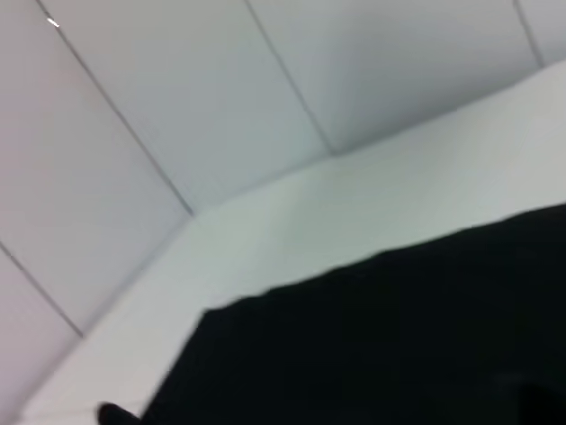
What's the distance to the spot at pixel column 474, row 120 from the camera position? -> Roughly 81.8 centimetres
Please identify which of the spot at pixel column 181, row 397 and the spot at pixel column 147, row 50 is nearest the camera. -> The spot at pixel column 181, row 397
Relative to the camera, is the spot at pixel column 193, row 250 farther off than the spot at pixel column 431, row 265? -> Yes
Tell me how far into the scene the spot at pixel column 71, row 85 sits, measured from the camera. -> Roughly 105.7 centimetres
